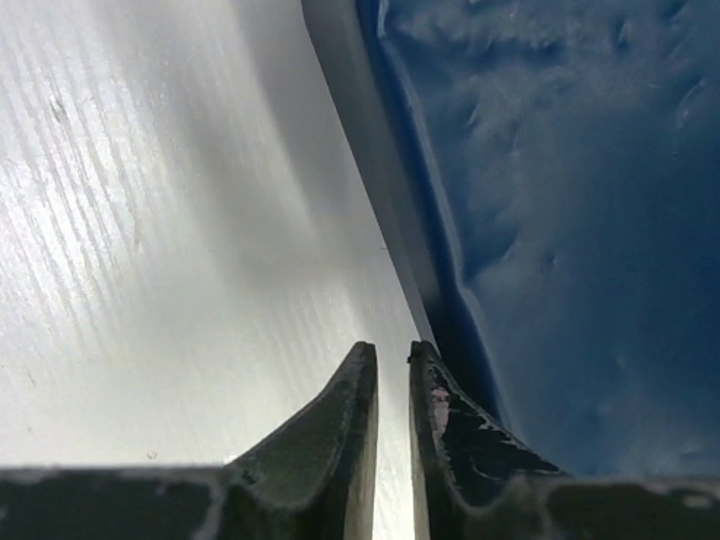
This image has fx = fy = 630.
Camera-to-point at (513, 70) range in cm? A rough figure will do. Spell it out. Twelve centimetres
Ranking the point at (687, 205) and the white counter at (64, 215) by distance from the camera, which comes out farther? The white counter at (64, 215)
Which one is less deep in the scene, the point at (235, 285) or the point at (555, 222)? The point at (555, 222)
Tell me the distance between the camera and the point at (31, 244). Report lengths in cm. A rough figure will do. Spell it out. Sixteen centimetres
